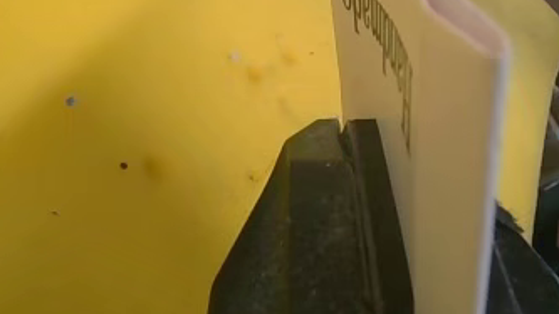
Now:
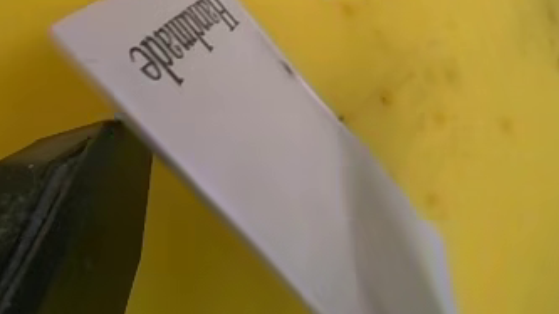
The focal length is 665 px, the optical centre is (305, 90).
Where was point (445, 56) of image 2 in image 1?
hidden
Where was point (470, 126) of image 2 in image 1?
hidden
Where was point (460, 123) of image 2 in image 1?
hidden
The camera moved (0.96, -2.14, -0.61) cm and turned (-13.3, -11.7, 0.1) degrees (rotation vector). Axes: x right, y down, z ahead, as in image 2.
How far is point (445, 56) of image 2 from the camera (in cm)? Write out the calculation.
Match in image 1: hidden, so can't triangulate
Estimated depth ≈ 17.8 cm
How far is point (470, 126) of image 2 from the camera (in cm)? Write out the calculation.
Match in image 1: hidden, so can't triangulate
Estimated depth ≈ 17.5 cm
